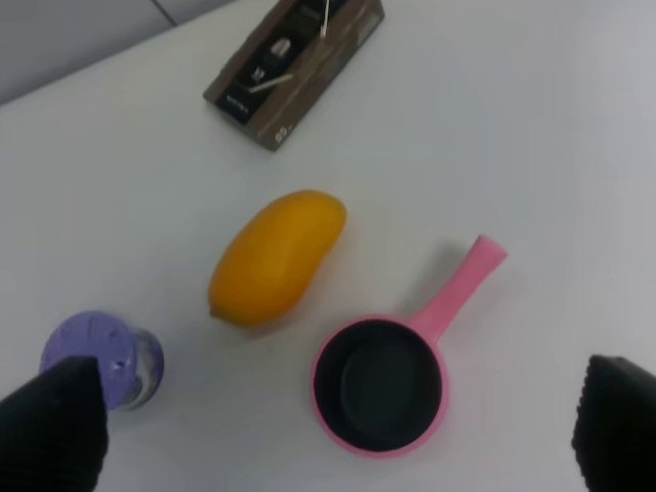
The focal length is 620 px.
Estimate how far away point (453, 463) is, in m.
0.401
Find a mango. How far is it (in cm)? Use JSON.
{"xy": [268, 267], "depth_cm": 41.7}
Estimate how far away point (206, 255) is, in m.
0.493
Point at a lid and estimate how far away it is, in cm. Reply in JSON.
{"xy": [98, 335], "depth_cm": 44.0}
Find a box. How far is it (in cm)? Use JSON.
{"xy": [272, 81], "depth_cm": 47.4}
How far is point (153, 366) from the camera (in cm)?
46.0
